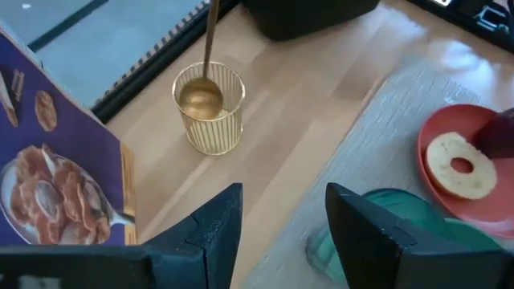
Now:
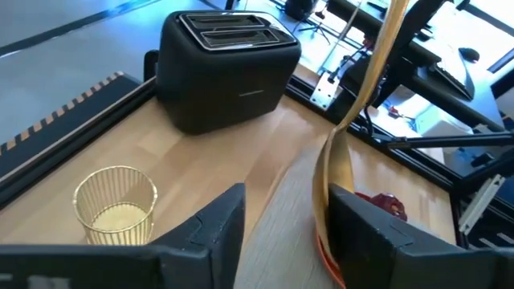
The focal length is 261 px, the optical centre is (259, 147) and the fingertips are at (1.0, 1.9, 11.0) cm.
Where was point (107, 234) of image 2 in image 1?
[202, 122]
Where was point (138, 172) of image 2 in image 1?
[226, 69]
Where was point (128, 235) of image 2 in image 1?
[220, 128]
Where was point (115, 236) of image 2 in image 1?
[209, 124]
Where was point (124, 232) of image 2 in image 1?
[216, 122]
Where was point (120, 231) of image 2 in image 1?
[213, 121]
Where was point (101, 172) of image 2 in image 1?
[194, 66]
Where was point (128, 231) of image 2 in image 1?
[220, 121]
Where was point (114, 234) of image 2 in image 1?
[208, 122]
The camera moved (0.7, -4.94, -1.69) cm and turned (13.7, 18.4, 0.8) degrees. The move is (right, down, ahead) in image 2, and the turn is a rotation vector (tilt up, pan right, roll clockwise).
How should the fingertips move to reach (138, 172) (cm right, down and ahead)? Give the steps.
Same point in image 1: (226, 69)
Lens distortion: small
With the camera's turn undone = (226, 69) rotated by (-13.7, -18.4, -0.8) degrees = (136, 131)
Disparity in y = 131 - 172 = -41 px
Pixels from centre = 131 - 147 = -16 px
Depth = (focal length * move down - pixels from centre * move ahead) / disparity = (261 * (-4.94) - (-16) * (-1.69)) / (-41) = (-1289.34 - 27.04) / (-41) = -1316.38 / (-41) = 32.1 cm
Right of the camera = (x - centre x) * depth / focal length = (138 - 259) * 32.1 / 261 = -14.9 cm
Down from the camera = (y - centre y) * depth / focal length = (172 - 147) * 32.1 / 261 = 3.1 cm
From the fingertips = (right, down, depth) - fingertips = (-14.9, 3.1, 32.1) - (1.0, 1.9, 11.0) = (-15.9, 1.2, 21.1) cm
Would closing now pinch that exact spot? no
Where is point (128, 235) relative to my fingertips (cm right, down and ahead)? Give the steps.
Same point in image 1: (220, 128)
Lens distortion: small
With the camera's turn undone = (220, 128) rotated by (-13.7, -18.4, -0.8) degrees = (125, 194)
Disparity in y = 194 - 235 = -41 px
Pixels from centre = 194 - 147 = 47 px
Depth = (focal length * move down - pixels from centre * move ahead) / disparity = (261 * (-4.94) - 47 * (-1.69)) / (-41) = (-1289.34 - (-79.43)) / (-41) = -1209.91 / (-41) = 29.5 cm
Right of the camera: about -14.9 cm
Down from the camera: about 10.1 cm
From the fingertips = (right, down, depth) - fingertips = (-14.9, 10.1, 29.5) - (1.0, 1.9, 11.0) = (-15.9, 8.2, 18.5) cm
Would closing now pinch that exact spot? no
